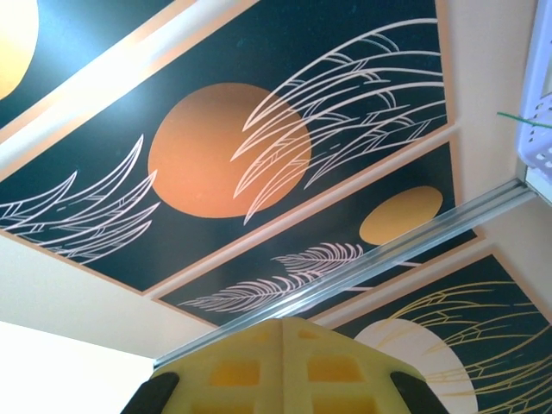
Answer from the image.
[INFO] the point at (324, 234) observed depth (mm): 664
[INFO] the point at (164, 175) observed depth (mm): 460
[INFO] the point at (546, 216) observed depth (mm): 665
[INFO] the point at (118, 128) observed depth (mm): 395
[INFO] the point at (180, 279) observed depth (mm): 645
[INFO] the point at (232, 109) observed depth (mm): 416
